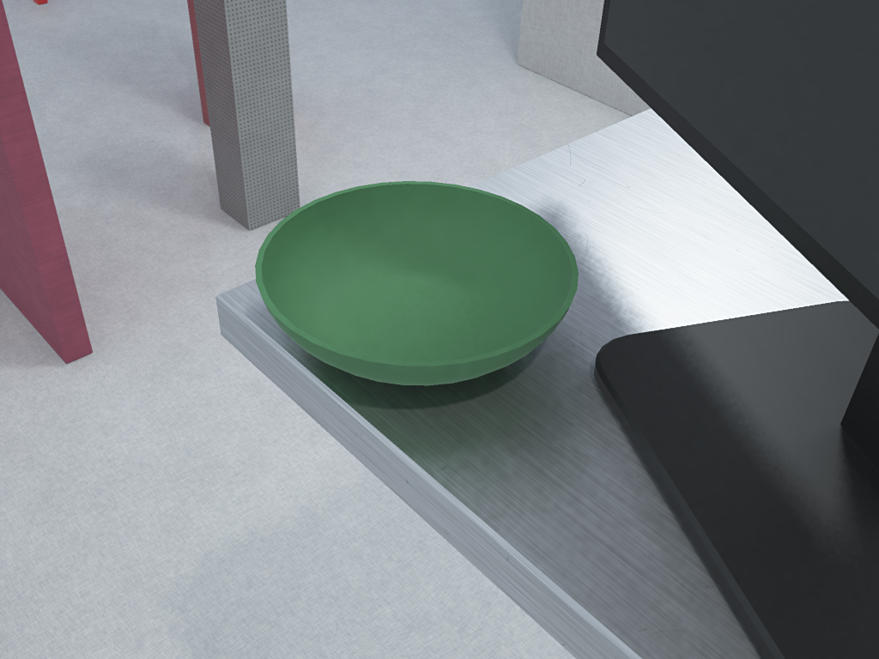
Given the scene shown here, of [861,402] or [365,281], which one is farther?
[365,281]

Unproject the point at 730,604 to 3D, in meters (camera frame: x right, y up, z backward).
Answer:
(0.109, -0.103, -0.349)

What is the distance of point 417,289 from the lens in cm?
49.1

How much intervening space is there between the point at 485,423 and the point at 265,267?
0.426ft

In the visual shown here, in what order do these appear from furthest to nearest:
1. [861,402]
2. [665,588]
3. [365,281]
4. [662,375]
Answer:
1. [365,281]
2. [662,375]
3. [861,402]
4. [665,588]

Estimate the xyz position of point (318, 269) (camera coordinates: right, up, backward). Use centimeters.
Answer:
(-6.3, 3.1, -48.5)

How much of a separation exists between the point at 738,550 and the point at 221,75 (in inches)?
62.05

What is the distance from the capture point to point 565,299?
0.435m

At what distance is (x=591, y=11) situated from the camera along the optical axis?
236.5cm

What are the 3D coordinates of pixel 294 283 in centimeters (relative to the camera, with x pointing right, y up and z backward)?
(-7.3, 2.3, -46.8)

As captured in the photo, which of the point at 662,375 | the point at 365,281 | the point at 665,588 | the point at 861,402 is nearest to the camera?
the point at 665,588

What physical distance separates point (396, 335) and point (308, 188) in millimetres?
1657

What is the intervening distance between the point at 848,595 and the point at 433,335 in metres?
0.216

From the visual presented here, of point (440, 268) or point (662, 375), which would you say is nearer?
point (662, 375)

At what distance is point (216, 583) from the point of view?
4.093 ft

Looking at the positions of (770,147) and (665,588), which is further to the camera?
(770,147)

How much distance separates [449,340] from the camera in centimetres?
45.9

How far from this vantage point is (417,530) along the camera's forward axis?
1328 millimetres

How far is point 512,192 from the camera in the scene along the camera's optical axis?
1.906ft

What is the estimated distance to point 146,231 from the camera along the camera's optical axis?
6.259ft

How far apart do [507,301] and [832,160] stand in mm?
170

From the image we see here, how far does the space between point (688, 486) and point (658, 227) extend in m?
0.216

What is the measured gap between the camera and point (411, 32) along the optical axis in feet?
9.204
